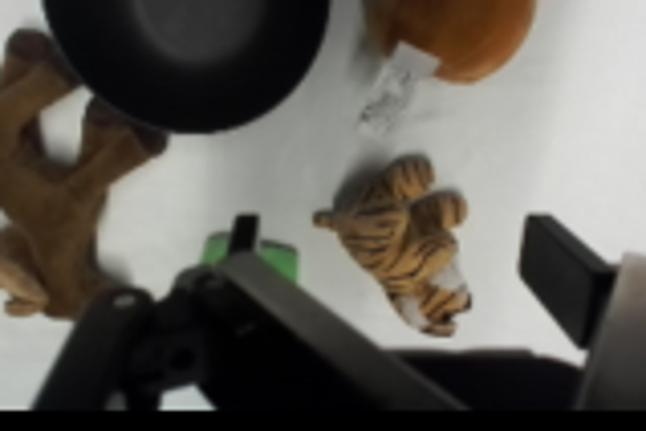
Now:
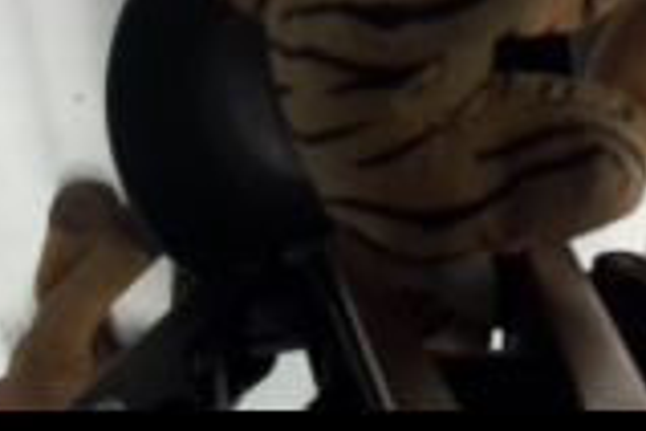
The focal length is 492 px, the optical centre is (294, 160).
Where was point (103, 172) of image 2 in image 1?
[48, 27]
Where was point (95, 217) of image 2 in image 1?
[35, 50]
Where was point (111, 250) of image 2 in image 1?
[43, 72]
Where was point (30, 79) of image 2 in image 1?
out of view
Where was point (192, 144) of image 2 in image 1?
[102, 7]
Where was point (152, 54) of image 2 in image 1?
out of view
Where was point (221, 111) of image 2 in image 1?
out of view
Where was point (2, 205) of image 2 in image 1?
out of view
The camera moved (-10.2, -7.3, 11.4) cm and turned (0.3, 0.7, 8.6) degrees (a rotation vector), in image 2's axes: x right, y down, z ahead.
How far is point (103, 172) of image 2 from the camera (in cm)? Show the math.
Match in image 1: (48, 27)
Lens distortion: small
Without the rotation = (48, 27) rotated by (-0.3, -0.7, -8.6) degrees = (24, 68)
Parallax in y = 68 - 172 = -104 px
Pixels from centre = 68 - 160 = -92 px
Depth = (focal length · move down - pixels from centre · move ahead) / parallax = (492 · (-7.3) - (-92) · 11.4) / (-104) = (-3591.6 - (-1048.8)) / (-104) = -2542.8 / (-104) = 24.5 cm
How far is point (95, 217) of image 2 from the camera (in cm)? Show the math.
Match in image 1: (35, 50)
Lens distortion: small
Without the rotation = (35, 50) rotated by (-0.3, -0.7, -8.6) degrees = (14, 93)
Parallax in y = 93 - 217 = -124 px
Pixels from centre = 93 - 160 = -67 px
Depth = (focal length · move down - pixels from centre · move ahead) / parallax = (492 · (-7.3) - (-67) · 11.4) / (-124) = (-3591.6 - (-763.8)) / (-124) = -2827.8 / (-124) = 22.8 cm
